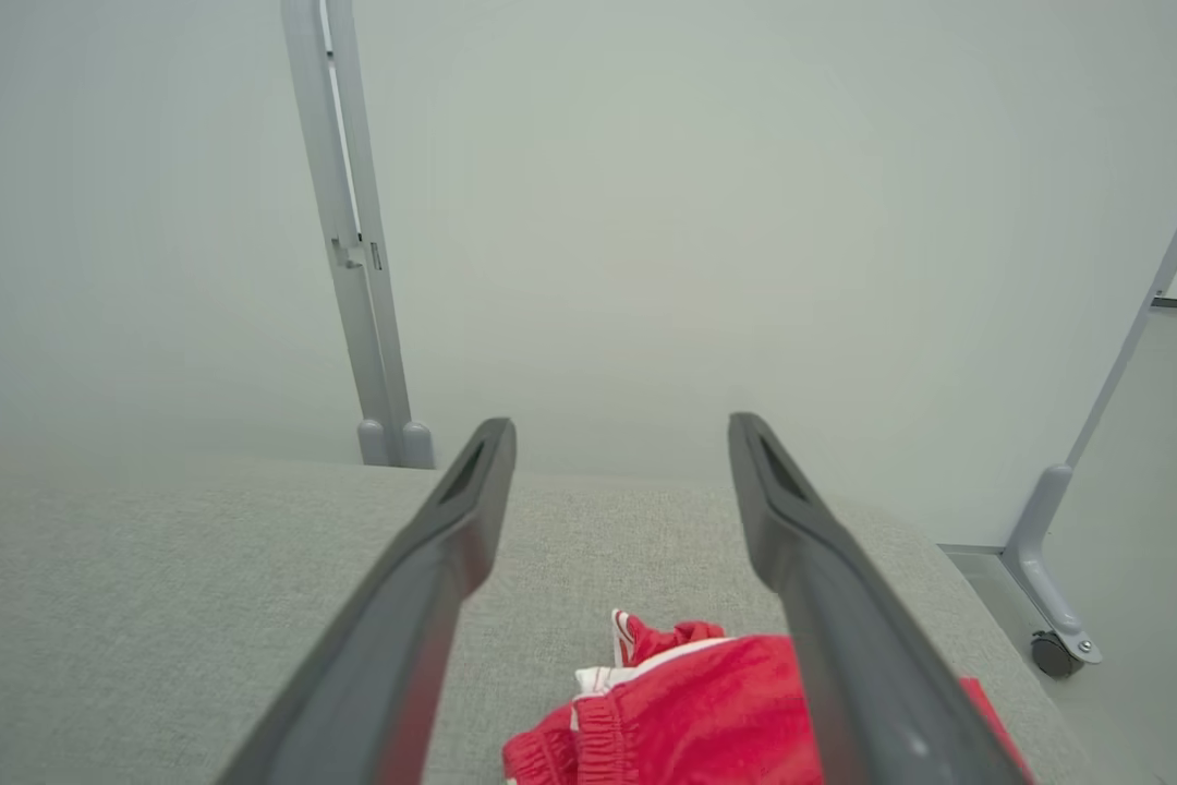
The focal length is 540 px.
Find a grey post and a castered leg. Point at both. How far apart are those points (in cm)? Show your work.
Grey post: pixel (352, 251), depth ≈ 69.0 cm
Castered leg: pixel (1051, 652), depth ≈ 71.8 cm
Offset in the image plane ≈ 108.5 cm
Depth offset = 71.8 − 69.0 = 2.8 cm
Total distance = √(offset in the image plane² + depth offset²) = √(108.5² + 2.8²) = 108.5 cm
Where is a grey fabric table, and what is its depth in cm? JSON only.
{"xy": [124, 567], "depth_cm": 35.4}
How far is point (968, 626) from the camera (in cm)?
36.2
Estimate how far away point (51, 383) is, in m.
0.81
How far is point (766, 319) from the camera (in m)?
0.69
